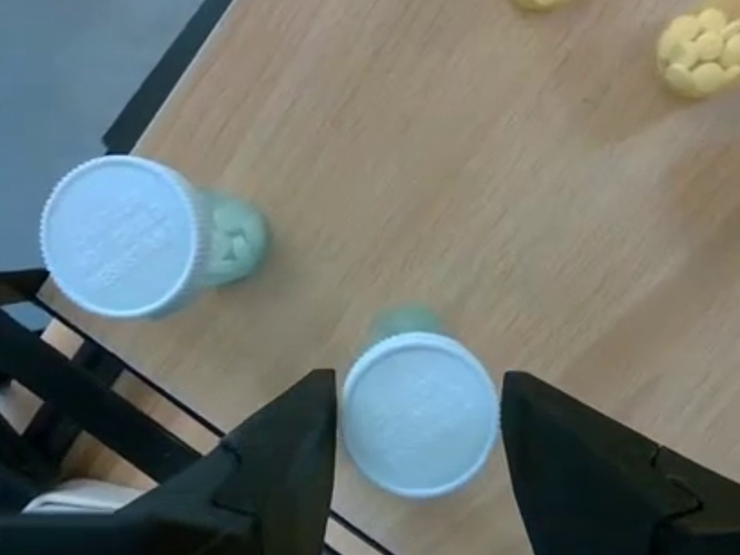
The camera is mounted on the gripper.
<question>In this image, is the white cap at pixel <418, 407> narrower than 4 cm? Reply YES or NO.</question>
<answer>YES</answer>
